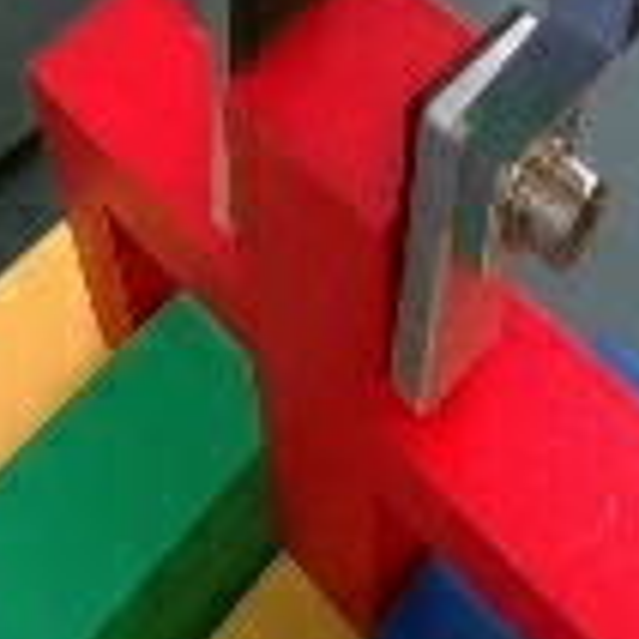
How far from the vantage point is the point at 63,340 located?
0.24 m

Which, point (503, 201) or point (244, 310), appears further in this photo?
point (244, 310)

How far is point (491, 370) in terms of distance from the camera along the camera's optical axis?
15.2 cm

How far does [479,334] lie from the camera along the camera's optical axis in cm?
14.0

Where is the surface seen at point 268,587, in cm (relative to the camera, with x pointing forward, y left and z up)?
(20.5, 1.1, -4.5)

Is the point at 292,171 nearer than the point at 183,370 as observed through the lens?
Yes

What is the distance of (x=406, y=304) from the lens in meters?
0.13

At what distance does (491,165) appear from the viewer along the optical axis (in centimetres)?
10.9

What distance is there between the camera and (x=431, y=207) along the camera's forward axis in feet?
0.39

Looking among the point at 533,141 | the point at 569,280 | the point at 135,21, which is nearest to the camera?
the point at 533,141

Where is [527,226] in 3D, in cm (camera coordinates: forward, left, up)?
(11.5, -2.5, 0.8)

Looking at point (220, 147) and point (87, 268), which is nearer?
point (220, 147)

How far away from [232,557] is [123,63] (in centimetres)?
7.9

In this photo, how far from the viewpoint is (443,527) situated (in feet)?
0.48

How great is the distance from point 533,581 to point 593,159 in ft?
0.80

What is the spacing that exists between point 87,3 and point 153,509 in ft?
0.71

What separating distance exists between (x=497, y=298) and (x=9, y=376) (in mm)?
140

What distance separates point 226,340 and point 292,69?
74 mm

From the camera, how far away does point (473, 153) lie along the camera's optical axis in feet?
0.36

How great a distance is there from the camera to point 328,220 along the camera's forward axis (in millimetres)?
130

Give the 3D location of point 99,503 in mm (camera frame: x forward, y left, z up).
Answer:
(182, 43, -27)

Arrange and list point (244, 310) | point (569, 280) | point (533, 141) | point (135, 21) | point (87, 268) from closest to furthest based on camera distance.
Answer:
point (533, 141) < point (244, 310) < point (135, 21) < point (87, 268) < point (569, 280)

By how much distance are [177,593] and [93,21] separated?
88 millimetres
